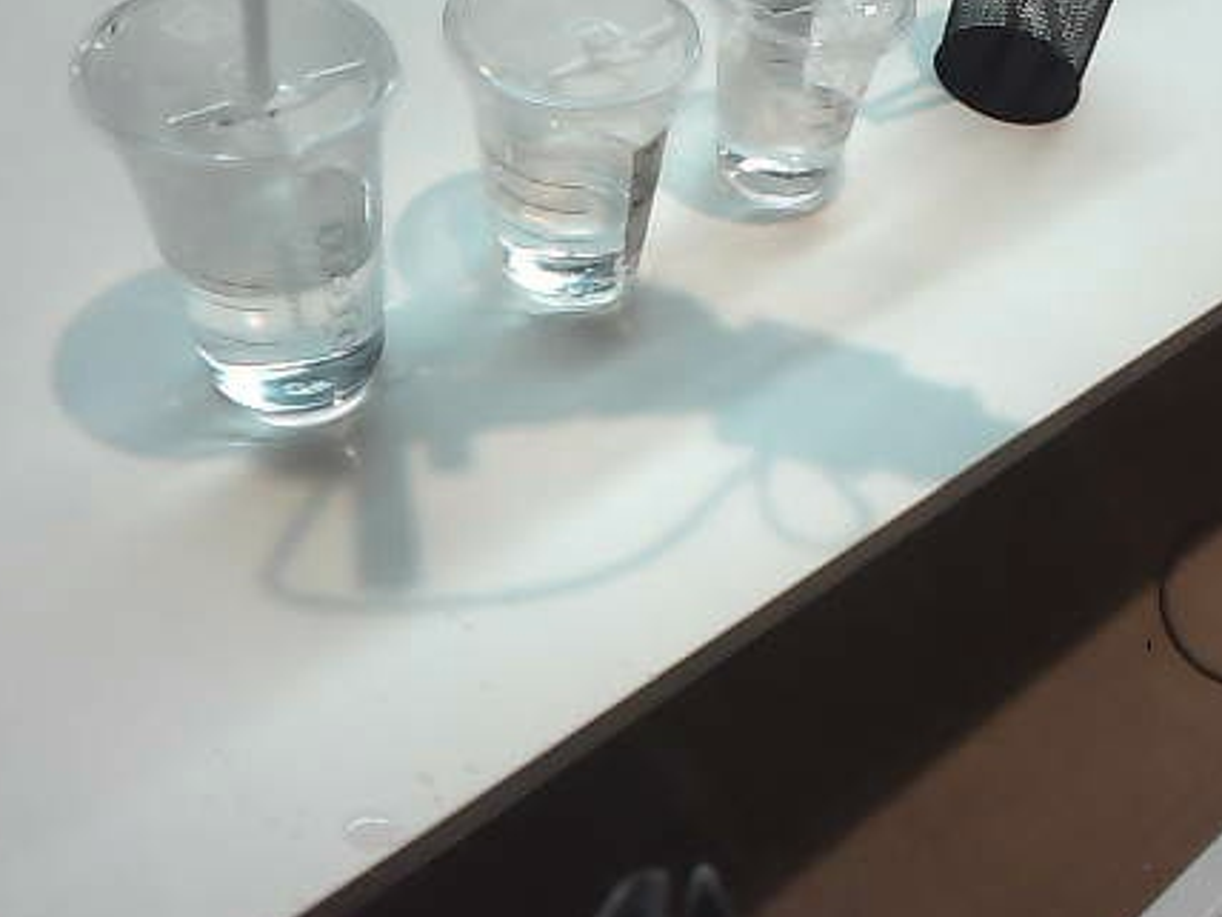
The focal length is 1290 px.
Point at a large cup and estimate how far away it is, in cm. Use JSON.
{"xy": [258, 192], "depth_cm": 40.6}
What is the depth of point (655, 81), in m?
0.489
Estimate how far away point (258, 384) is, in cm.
48.8
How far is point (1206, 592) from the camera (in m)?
1.392
